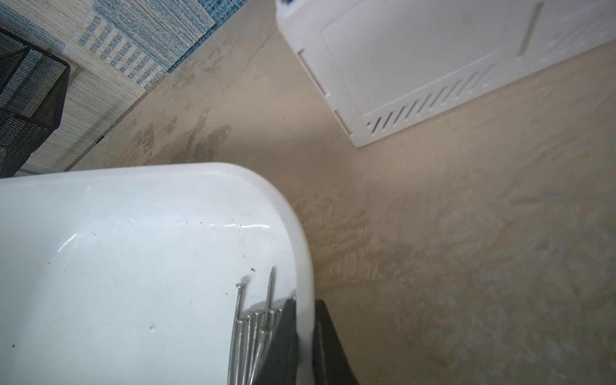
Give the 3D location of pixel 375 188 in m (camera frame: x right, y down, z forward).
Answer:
(0.044, -0.001, 0.133)

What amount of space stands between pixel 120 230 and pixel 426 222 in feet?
0.751

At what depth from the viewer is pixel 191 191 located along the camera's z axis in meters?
0.140

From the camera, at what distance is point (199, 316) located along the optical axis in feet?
0.490

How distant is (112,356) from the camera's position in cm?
15.7

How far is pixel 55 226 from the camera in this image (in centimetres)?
18.4

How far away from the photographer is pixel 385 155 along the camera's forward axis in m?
0.136

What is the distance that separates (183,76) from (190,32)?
0.086 m

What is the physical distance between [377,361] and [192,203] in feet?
0.462

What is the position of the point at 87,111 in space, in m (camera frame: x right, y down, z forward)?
(-0.459, -0.155, 0.455)

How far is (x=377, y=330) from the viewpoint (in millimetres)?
111

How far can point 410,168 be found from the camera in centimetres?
12.6

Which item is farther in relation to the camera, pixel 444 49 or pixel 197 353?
pixel 197 353

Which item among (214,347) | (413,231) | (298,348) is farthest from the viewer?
(214,347)

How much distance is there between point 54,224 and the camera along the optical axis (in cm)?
18.3

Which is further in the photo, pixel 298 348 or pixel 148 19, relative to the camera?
pixel 148 19

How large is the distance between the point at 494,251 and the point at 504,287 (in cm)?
1.4

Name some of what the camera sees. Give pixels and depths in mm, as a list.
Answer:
- storage box (132, 233): 179 mm
